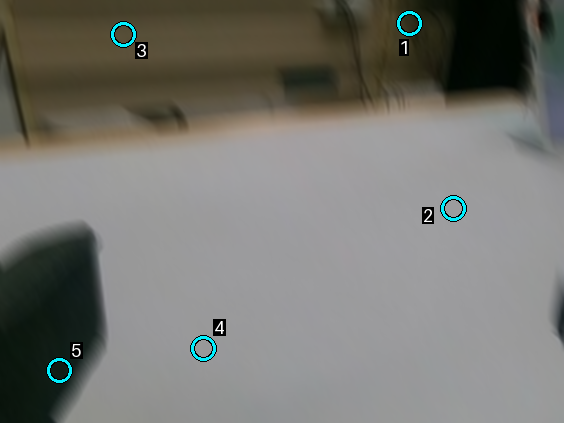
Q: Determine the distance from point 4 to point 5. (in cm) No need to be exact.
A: 16 centimeters.
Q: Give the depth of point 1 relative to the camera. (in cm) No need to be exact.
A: 172 centimeters.
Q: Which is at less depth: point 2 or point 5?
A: Point 5.
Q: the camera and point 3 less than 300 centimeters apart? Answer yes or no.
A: Yes.
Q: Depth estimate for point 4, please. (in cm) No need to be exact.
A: 23 centimeters.
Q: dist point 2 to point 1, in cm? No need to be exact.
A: 154 centimeters.
